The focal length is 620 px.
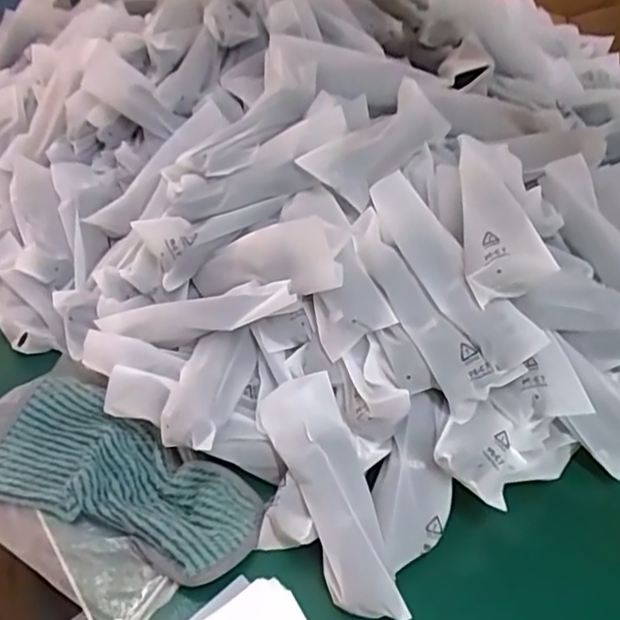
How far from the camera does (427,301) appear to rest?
15.89 inches

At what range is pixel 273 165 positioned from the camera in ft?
1.55

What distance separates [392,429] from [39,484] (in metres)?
0.24

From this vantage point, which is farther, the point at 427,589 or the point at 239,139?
the point at 239,139

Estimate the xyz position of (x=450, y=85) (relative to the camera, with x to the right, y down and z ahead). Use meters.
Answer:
(0.119, -0.190, 0.528)

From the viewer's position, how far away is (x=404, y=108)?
50.2cm

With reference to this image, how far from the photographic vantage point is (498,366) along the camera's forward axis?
38.4 cm

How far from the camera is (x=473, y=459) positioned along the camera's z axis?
1.205 feet

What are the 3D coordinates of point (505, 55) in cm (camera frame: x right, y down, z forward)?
(20.8, -27.2, 66.7)

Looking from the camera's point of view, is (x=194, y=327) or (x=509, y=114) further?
(x=509, y=114)

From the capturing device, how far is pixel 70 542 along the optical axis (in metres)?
0.40

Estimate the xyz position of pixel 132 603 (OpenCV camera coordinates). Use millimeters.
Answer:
(-105, 173, 366)

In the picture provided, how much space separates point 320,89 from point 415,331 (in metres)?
0.24

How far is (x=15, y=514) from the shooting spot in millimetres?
415

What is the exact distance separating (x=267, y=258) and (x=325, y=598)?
224 millimetres

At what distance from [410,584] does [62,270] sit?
38.1 cm

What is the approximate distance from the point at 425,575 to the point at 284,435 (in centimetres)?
13.1

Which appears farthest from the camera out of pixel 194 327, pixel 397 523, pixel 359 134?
pixel 359 134

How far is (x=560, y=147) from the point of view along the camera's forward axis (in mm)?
521

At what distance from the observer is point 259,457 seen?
415 millimetres

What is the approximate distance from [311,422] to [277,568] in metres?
0.09

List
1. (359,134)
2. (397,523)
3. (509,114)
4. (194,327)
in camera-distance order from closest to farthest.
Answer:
(397,523) < (194,327) < (359,134) < (509,114)

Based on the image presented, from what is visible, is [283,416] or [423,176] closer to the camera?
[283,416]
